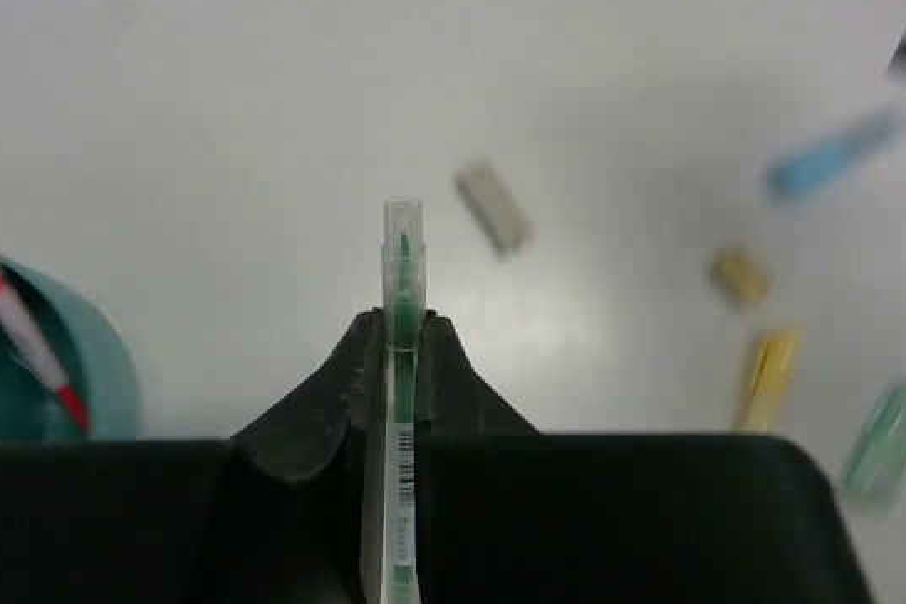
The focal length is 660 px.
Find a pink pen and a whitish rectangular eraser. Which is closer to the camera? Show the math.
Pink pen: at (0, 297), depth ≈ 25.2 cm
Whitish rectangular eraser: at (482, 188), depth ≈ 38.3 cm
Compare the depths: 25.2 < 38.3
Closer: pink pen
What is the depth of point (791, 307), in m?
0.399
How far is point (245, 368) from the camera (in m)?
0.345
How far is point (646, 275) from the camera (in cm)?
38.9
